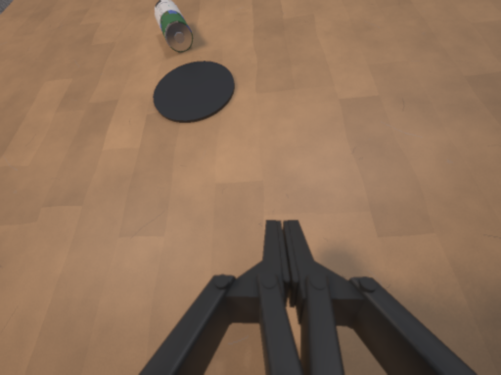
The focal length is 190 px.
Prompt: Which horizontal and vertical shift centers the end effector on the coaster located at (x=194, y=92)? (Unit: cm) Use signs: + is right and down.
Response: [-8.3, -5.1]

Prompt: Horizontal alignment with the surface at (x=430, y=212) requires moving which way, left or right?
Response: right

Prompt: Along the approach vector, what's the offset from the TCP to the surface at (x=149, y=10)? (Unit: cm)
Response: 32.6

Prompt: Which way should the end effector shift to line up with the battery located at (x=173, y=25), left or right?
Response: left

Prompt: Work out how much the end effector should move sideways and vertically to point at the surface at (x=149, y=10). (Unit: cm) Positive means right and down.
Response: [-18.9, -15.5]

Prompt: Is the surface at (x=265, y=3) within a radius of 50 cm around the gripper fingertips? Return a boolean.
Response: True

